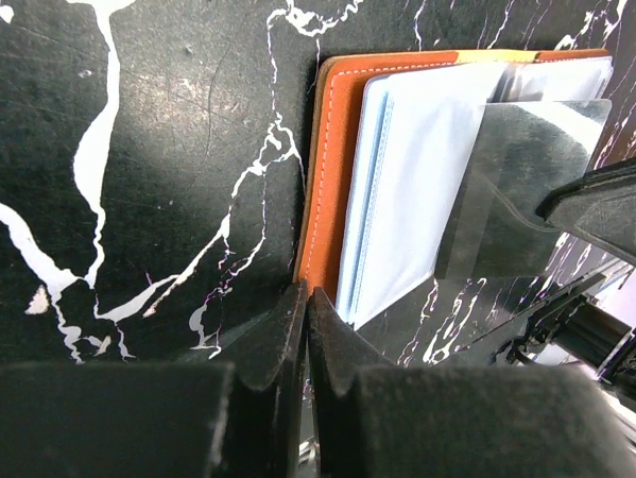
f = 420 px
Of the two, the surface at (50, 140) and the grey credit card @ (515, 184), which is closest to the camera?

the surface at (50, 140)

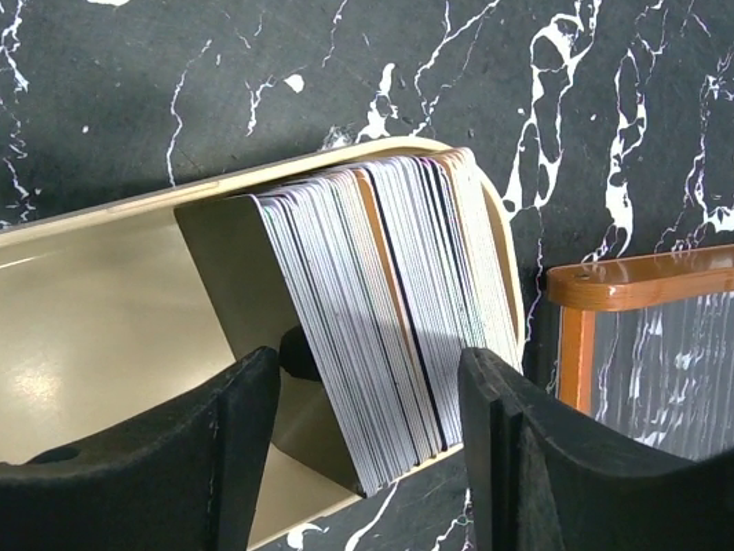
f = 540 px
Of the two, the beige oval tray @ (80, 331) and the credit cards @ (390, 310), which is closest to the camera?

the credit cards

